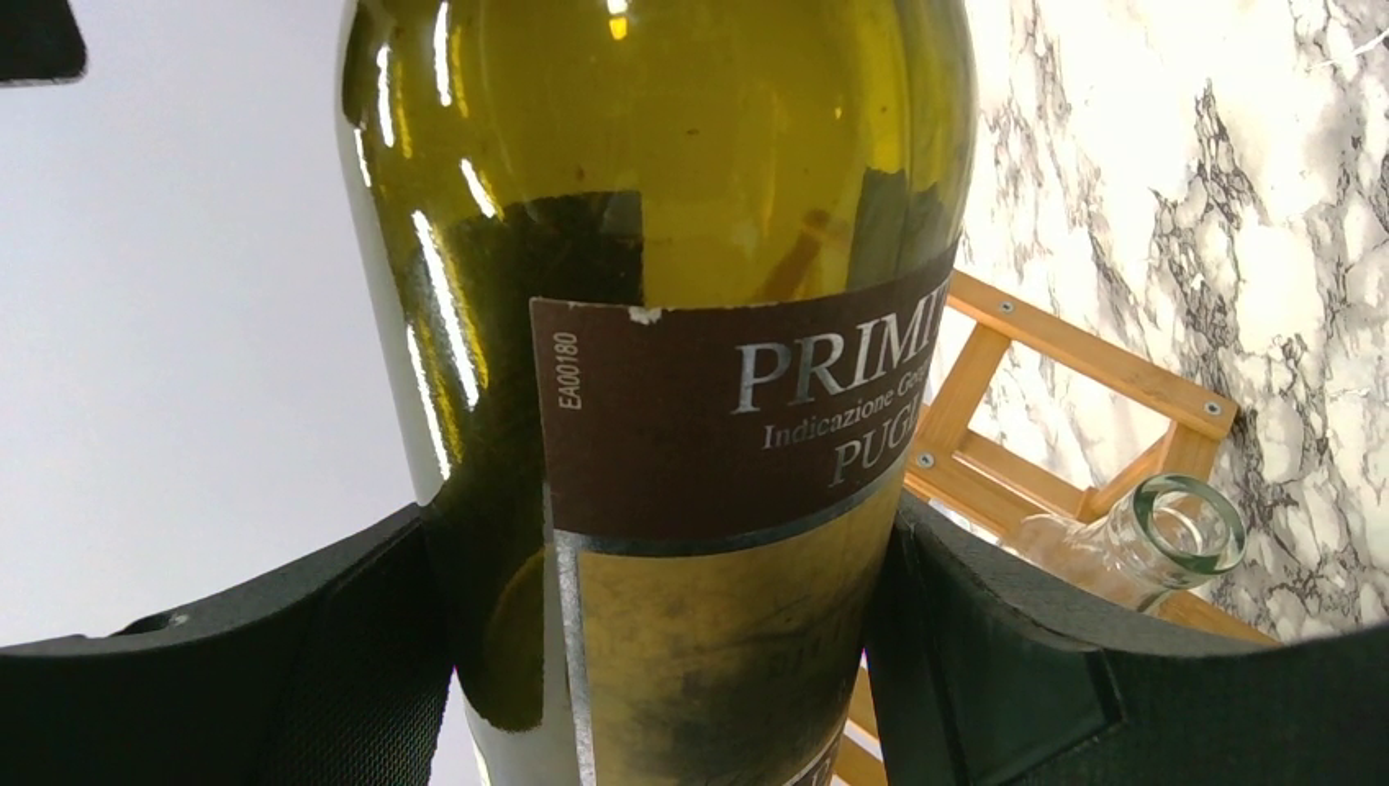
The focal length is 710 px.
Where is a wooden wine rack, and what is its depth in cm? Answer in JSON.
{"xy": [967, 474], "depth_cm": 31.5}
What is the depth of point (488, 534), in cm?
8.0
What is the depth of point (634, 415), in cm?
6.6
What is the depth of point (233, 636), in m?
0.069
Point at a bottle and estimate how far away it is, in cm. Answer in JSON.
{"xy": [657, 176], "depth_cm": 5.8}
